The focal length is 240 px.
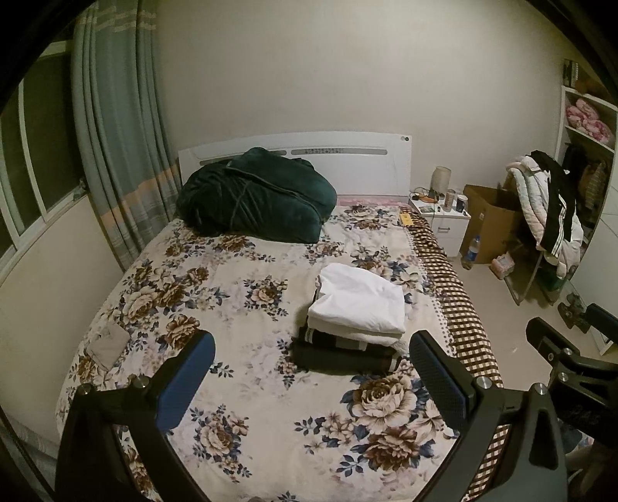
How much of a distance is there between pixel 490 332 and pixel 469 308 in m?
0.882

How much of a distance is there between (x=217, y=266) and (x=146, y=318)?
17.40 inches

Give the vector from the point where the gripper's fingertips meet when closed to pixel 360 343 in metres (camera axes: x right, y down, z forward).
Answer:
(0.130, 0.189, 0.525)

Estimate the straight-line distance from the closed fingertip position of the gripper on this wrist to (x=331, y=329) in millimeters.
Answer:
545

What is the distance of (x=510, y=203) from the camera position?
5.564 feet

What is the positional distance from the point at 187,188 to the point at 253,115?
716 mm

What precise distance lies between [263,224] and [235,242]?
19.2 centimetres

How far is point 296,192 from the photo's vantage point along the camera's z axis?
1.283 m

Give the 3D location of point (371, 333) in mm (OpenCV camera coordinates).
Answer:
(155, 187, 635)

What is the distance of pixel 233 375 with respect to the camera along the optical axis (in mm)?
684

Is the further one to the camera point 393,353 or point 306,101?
point 306,101

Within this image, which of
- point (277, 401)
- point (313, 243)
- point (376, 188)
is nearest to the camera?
point (277, 401)

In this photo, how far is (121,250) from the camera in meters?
1.157

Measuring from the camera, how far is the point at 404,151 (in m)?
1.573

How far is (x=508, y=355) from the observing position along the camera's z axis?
46.95 inches

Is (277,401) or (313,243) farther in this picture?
(313,243)

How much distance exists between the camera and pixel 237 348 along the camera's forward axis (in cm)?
76.6

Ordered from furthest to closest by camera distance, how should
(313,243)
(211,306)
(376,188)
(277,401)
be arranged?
(376,188) > (313,243) > (211,306) > (277,401)

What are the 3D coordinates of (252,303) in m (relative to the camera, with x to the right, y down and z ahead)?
(-0.254, 0.149, 0.931)

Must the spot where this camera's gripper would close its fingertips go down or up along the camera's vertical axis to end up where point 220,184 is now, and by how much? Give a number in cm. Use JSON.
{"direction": "up", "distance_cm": 50.9}

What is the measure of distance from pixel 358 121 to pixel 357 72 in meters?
0.396

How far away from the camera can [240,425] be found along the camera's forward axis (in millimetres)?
552

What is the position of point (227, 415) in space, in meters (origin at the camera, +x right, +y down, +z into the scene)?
(-0.263, 0.445, 0.573)

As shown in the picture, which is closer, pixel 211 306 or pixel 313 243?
pixel 211 306

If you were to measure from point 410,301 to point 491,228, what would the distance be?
1.393 metres

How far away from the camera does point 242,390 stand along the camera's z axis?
0.644 meters

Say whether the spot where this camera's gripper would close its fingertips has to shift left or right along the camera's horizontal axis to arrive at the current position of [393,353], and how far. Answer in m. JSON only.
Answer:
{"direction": "right", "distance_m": 0.231}
